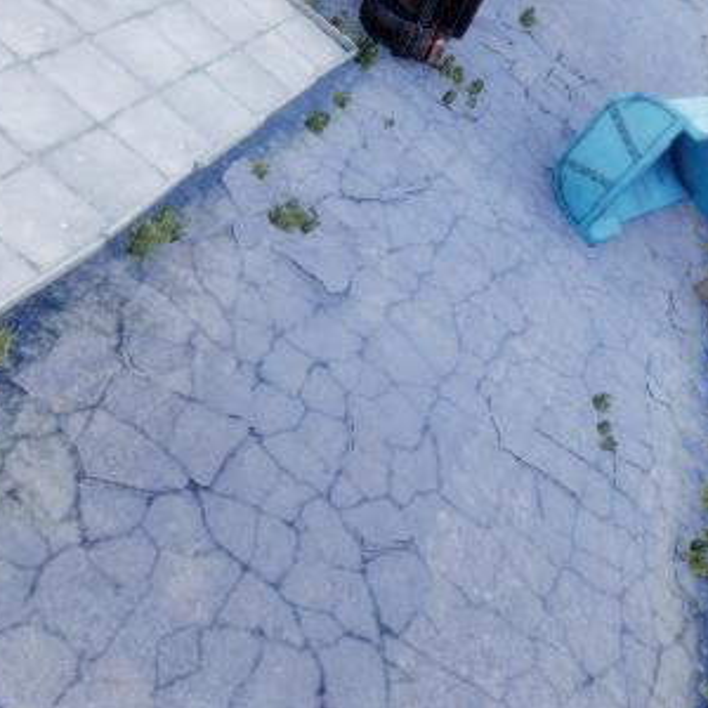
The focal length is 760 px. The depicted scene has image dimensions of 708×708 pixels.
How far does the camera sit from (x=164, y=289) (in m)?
8.01

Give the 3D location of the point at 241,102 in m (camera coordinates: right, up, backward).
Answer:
(-1.46, 3.41, -10.16)

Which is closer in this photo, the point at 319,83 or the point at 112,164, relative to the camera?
the point at 112,164

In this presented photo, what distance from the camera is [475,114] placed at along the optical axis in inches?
527

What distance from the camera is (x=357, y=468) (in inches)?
318

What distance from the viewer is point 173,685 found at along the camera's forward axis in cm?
623

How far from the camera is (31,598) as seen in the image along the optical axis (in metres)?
6.06

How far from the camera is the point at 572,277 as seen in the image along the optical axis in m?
12.4

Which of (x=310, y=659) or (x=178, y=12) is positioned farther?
(x=178, y=12)

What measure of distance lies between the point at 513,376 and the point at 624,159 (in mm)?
4863

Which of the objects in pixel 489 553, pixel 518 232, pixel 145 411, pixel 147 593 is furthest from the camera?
pixel 518 232

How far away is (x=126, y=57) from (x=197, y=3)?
1.99 meters

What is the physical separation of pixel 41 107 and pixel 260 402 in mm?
3938

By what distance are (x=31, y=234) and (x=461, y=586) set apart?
216 inches

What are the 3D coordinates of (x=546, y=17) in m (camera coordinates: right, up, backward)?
(5.01, 8.74, -18.37)

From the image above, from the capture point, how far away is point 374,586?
7510mm

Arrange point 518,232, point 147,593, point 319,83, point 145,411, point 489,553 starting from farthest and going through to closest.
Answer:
point 518,232 > point 319,83 > point 489,553 > point 145,411 > point 147,593

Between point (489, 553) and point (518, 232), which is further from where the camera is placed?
point (518, 232)

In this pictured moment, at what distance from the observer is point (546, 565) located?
8772 millimetres

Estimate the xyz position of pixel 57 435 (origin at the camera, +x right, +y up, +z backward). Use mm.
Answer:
(-2385, -631, -6736)

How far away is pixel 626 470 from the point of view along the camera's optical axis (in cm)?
1038

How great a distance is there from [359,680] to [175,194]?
539cm

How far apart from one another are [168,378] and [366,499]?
231cm
